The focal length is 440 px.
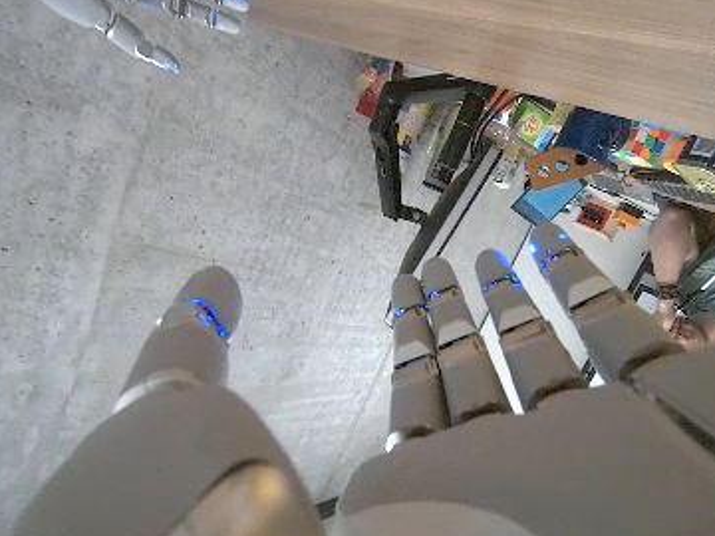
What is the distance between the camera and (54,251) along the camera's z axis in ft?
2.85

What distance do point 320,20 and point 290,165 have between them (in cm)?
45.9

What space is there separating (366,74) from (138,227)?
0.61 metres

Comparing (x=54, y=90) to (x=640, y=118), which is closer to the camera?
(x=640, y=118)

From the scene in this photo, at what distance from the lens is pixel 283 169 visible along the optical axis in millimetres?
1159

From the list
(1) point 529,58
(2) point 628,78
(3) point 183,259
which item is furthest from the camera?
(3) point 183,259

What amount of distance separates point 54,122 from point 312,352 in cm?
98.5

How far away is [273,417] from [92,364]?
2.260ft

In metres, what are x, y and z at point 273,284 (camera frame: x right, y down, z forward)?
(-0.247, 0.050, 1.295)

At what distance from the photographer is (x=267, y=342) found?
1378 millimetres

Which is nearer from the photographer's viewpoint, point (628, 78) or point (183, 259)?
point (628, 78)

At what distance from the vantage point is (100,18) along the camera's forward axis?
0.39 meters

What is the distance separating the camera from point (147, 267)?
100.6 centimetres

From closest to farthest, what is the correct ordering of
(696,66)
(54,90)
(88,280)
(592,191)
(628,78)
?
(696,66), (628,78), (54,90), (88,280), (592,191)

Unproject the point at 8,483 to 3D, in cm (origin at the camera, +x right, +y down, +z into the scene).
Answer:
(-79.3, 45.3, 98.4)

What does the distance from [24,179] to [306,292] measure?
0.78 metres

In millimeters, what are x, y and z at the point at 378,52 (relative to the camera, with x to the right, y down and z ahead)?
(35, -322, 750)

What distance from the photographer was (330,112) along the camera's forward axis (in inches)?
47.00

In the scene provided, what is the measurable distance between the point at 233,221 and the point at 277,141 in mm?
210

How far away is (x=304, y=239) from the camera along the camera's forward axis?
130.9 cm

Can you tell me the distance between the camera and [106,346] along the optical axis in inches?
39.88

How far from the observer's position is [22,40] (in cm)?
71.8
